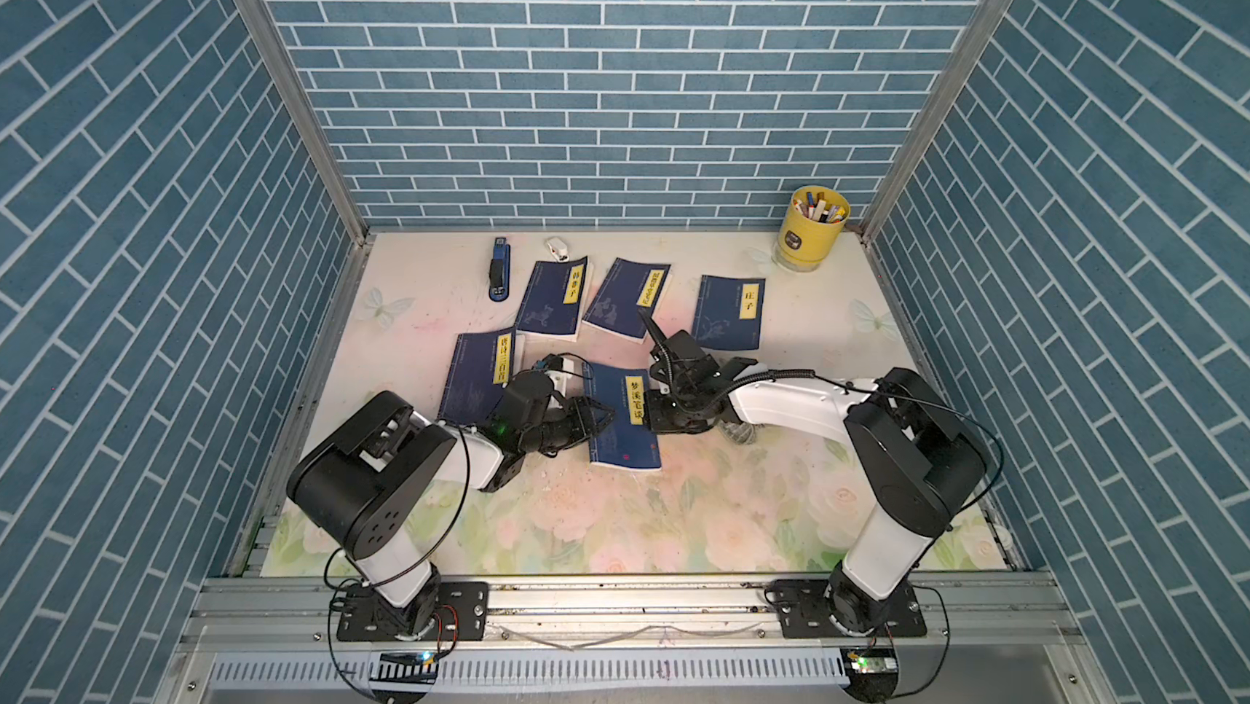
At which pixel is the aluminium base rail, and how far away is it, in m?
(940, 638), 0.735 m
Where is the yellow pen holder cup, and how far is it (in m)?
(809, 227), 1.068 m
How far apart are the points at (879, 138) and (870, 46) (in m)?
0.216
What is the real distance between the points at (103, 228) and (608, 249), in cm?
83.4
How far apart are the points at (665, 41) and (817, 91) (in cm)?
31.3
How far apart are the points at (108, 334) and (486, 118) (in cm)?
67.0
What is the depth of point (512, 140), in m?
1.085
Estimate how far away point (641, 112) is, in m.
1.037
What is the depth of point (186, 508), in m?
0.736
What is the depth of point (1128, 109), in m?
0.665
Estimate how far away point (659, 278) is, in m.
1.106
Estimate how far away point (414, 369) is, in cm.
101.5
